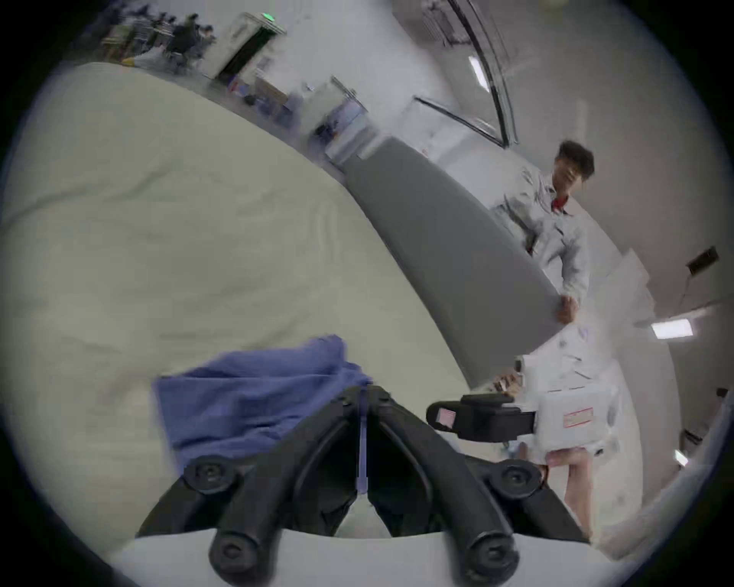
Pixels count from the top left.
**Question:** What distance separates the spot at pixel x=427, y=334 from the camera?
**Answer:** 73.8 centimeters.

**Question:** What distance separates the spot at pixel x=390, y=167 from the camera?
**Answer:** 117.0 centimeters.

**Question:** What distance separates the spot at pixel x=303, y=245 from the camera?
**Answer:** 45.4 centimeters.

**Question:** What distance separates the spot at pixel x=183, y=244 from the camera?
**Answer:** 20.6 centimeters.

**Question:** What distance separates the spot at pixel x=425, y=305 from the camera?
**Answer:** 92.1 centimeters.

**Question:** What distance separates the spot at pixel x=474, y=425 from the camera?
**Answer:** 20.1 centimeters.

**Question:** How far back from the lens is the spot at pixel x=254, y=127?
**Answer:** 74.0 centimeters.

